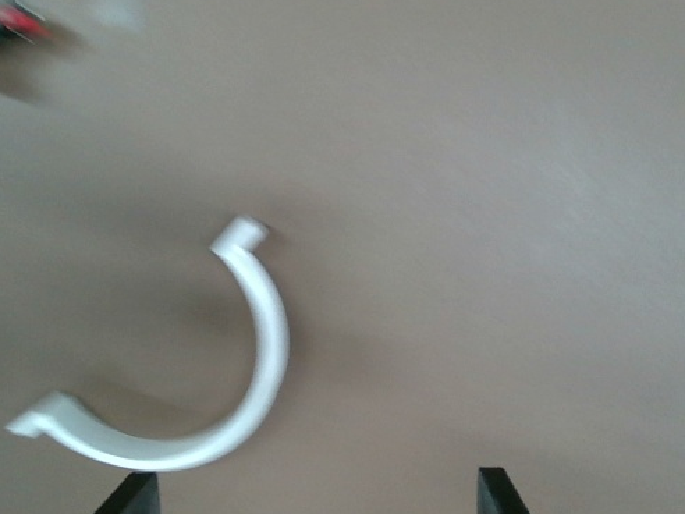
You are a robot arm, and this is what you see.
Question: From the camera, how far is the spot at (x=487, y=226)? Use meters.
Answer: I'd estimate 0.326m.

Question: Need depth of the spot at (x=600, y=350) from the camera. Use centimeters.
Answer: About 33.5cm.

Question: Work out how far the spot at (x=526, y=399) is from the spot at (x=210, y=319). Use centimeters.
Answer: About 20.7cm apart.

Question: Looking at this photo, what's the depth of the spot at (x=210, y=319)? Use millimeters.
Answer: The depth is 338mm.

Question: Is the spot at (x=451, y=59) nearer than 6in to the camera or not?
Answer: no

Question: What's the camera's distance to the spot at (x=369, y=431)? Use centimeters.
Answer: The depth is 34.5cm.

